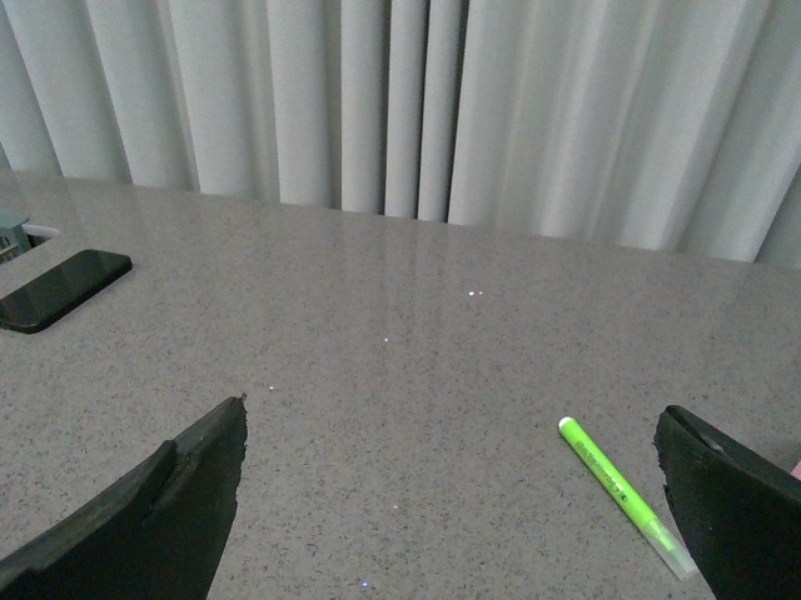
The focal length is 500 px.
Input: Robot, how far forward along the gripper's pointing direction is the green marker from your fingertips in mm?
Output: 127mm.
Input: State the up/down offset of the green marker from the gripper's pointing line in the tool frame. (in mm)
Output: Down by 220mm.
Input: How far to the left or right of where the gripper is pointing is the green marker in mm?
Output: Right by 159mm.
